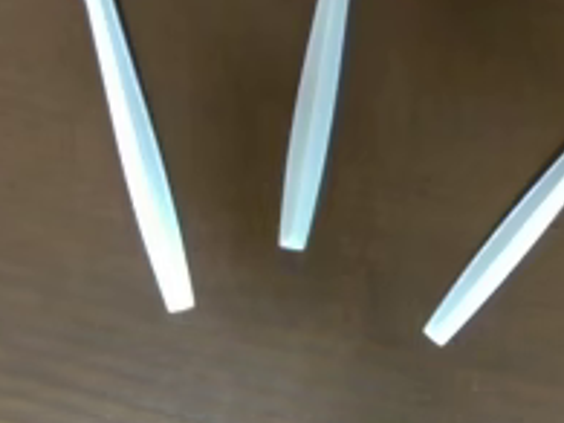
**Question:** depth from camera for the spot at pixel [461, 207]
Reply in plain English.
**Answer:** I'd say 28.9 cm.

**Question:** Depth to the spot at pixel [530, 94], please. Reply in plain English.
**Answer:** 29.4 cm or so.

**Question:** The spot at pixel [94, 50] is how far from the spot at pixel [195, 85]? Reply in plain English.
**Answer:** Around 3.2 cm, point to point.

